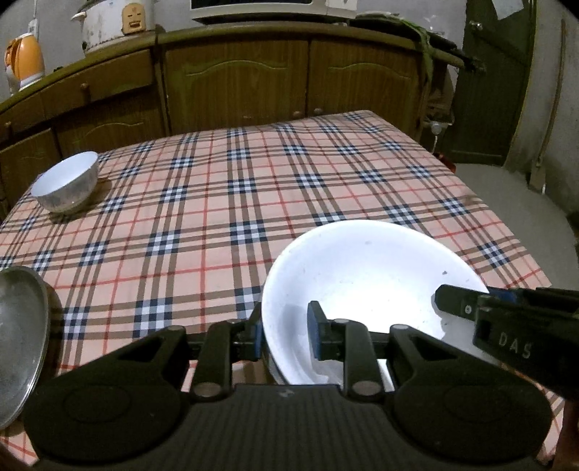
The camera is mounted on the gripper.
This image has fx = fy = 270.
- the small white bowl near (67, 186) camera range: 273 mm
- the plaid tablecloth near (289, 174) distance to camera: 405 mm
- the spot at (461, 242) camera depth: 300 mm
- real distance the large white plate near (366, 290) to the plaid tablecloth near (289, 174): 263 mm
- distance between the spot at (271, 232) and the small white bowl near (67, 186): 298 mm
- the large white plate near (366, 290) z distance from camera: 192 mm
